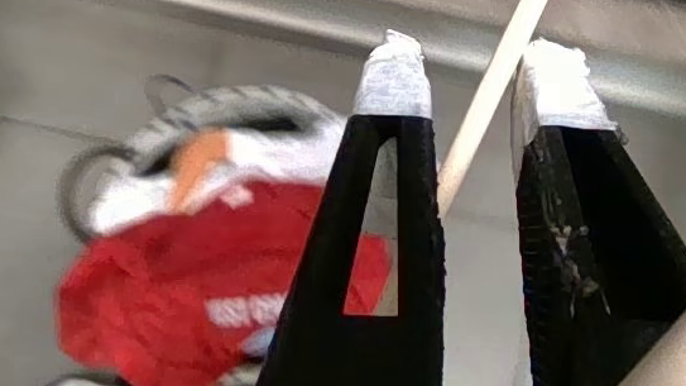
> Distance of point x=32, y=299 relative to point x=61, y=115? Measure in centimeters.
Approximately 29.7 centimeters.
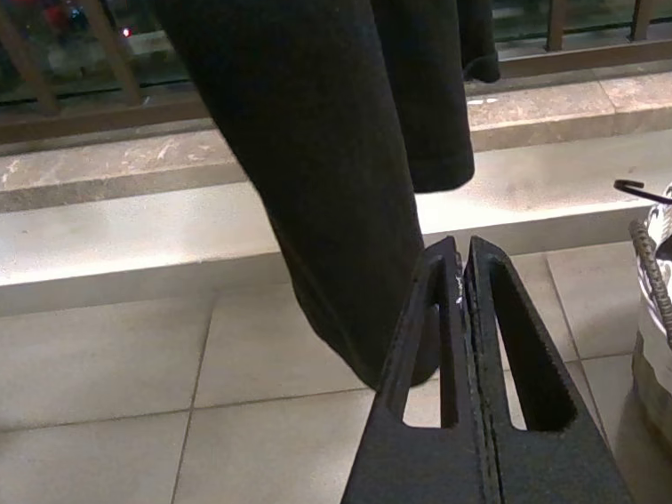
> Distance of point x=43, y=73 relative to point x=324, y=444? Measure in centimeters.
Approximately 68.9 centimeters.
